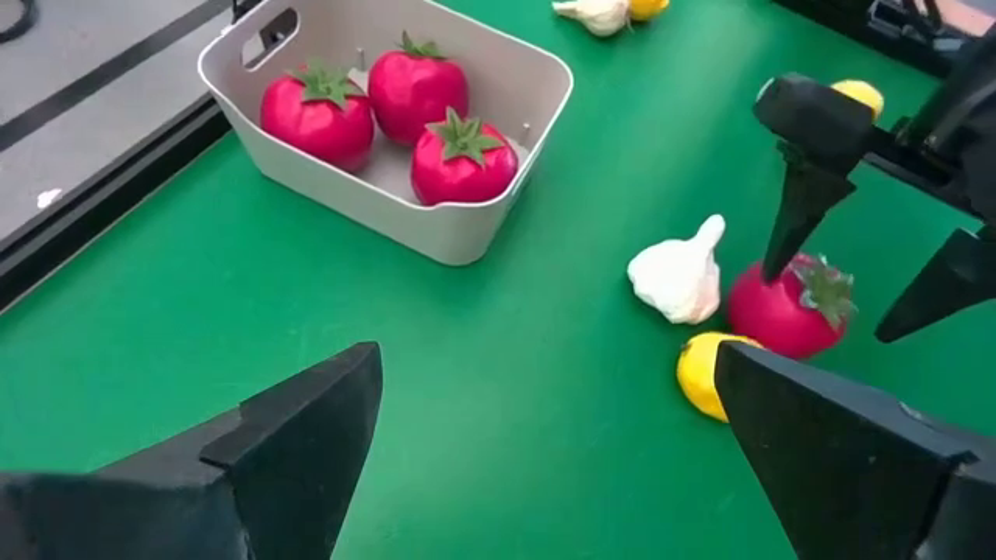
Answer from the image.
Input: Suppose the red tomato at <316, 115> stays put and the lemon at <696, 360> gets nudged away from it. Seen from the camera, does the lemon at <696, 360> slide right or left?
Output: right
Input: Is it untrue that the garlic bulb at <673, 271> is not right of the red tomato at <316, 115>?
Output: yes
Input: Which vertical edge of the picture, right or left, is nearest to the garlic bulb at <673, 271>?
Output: right
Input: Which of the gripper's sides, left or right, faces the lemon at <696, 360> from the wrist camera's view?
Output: right
